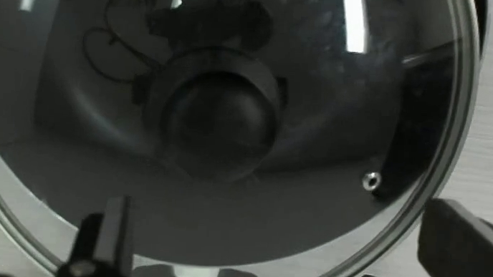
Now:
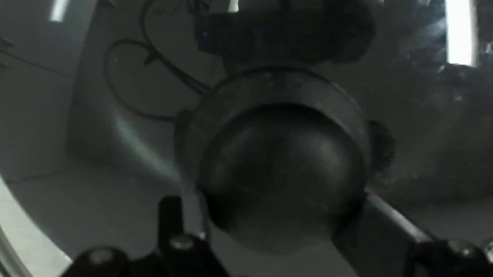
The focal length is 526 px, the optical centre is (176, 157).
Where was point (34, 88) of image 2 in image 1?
[10, 69]
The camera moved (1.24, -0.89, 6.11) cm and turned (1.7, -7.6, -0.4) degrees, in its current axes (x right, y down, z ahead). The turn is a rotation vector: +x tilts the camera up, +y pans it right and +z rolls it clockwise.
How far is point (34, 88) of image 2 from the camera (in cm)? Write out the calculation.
Match in image 1: (10, 69)
Lens distortion: small
Without the rotation = (10, 69) rotated by (-1.7, 7.6, 0.4) degrees = (85, 87)
Parallax in x = 85 - 34 = 51 px
Pixels from centre = 85 - 176 = -91 px
Depth = (focal length · move right - pixels from centre · move ahead) / parallax = (526 · 1.24 - (-91) · 6.11) / 51 = (652.24 - (-556.01)) / 51 = 1208.25 / 51 = 23.7 cm
